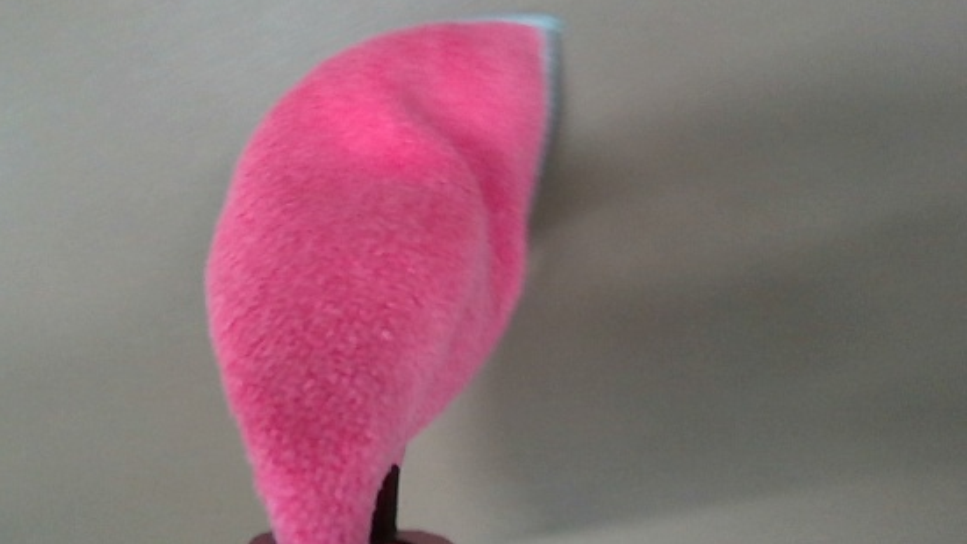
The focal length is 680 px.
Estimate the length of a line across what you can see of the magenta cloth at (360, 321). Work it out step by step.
Physical size ≈ 7.6 cm
Opposite edges: (208, 271), (481, 362)
Apparent size = √((481 − 208)² + (362 − 271)²) = 288 px
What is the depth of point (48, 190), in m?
0.30
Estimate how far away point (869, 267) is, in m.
0.25
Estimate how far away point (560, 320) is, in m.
0.27
